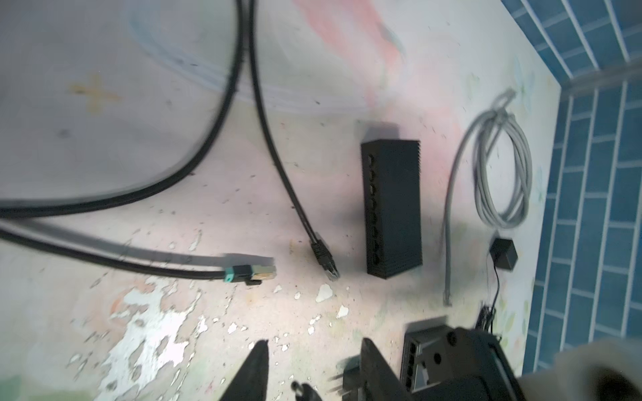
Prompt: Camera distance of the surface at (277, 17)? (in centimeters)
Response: Approximately 19.1 cm

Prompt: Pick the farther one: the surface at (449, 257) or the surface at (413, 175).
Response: The surface at (449, 257)

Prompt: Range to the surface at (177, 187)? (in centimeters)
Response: Approximately 16.5 cm

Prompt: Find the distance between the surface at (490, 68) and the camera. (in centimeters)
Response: Approximately 38.0 cm

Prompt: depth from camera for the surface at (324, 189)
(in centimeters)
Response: Approximately 22.9 cm

